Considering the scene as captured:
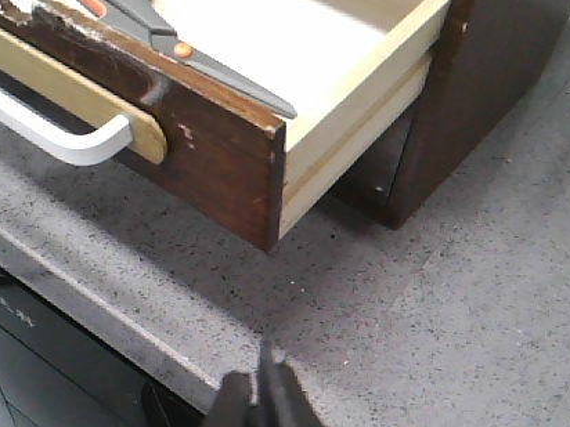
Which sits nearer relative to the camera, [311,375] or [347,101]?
[347,101]

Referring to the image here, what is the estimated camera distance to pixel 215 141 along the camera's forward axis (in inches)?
11.25

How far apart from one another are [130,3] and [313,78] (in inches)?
4.81

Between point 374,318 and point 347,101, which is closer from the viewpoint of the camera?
point 347,101

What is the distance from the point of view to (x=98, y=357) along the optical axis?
0.530 meters

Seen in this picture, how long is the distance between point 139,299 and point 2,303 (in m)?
0.241

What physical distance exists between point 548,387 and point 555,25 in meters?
0.294

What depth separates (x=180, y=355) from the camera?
399mm

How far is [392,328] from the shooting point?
0.425 metres

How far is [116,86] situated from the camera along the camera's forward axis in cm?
30.6

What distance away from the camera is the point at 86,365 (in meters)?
0.558

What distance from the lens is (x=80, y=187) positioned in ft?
1.574

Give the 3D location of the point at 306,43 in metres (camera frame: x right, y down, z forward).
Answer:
(0.012, -0.100, 0.408)

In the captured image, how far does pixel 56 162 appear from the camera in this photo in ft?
1.621

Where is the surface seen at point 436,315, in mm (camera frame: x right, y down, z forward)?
(95, 65, 435)

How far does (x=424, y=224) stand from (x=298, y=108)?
0.163 m

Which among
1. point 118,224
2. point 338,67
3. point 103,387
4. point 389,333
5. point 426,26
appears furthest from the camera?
point 103,387

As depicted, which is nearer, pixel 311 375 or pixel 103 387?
pixel 311 375

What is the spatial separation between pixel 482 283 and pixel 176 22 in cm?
25.7

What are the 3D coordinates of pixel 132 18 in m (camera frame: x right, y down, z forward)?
(-0.091, -0.116, 0.405)

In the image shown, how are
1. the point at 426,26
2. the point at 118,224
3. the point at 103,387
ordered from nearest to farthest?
1. the point at 426,26
2. the point at 118,224
3. the point at 103,387

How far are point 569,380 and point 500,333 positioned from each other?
46mm

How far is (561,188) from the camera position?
52.9 centimetres
